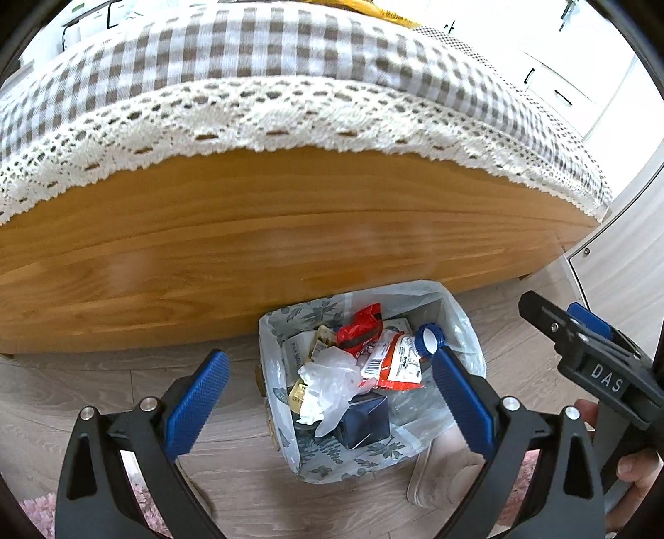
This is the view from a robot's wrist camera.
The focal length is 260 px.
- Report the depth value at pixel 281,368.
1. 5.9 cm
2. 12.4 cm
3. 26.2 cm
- 3
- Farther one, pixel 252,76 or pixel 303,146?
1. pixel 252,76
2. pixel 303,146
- 2
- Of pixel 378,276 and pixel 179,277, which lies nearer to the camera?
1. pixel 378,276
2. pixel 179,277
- 2
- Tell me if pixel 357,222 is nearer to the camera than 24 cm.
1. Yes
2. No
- 1
